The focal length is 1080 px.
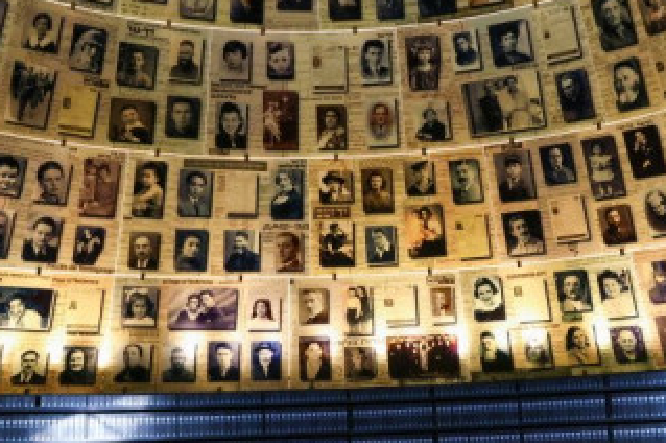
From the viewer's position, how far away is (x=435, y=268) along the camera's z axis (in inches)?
470

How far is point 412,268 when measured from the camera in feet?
39.2

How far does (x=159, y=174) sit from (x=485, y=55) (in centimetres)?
373

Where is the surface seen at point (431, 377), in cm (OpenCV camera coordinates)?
(108, 171, 1181)

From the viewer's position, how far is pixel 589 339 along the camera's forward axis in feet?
37.0

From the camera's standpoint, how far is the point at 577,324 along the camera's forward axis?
447 inches

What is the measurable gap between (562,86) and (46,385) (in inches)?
243

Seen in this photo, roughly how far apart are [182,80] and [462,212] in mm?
3345

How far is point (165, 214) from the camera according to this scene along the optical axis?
1176 centimetres

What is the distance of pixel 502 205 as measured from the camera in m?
11.7

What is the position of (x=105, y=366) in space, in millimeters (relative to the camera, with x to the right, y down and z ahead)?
(-2393, 1536, 11508)

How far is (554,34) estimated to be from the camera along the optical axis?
37.0 ft

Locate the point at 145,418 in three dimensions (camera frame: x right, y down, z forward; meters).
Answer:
(-1.97, 2.08, 11.42)

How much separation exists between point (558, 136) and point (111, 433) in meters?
5.60

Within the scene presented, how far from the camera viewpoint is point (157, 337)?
11.7m

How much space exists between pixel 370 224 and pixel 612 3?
349 centimetres

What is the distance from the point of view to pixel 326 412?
38.6 ft

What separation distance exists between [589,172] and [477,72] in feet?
5.39
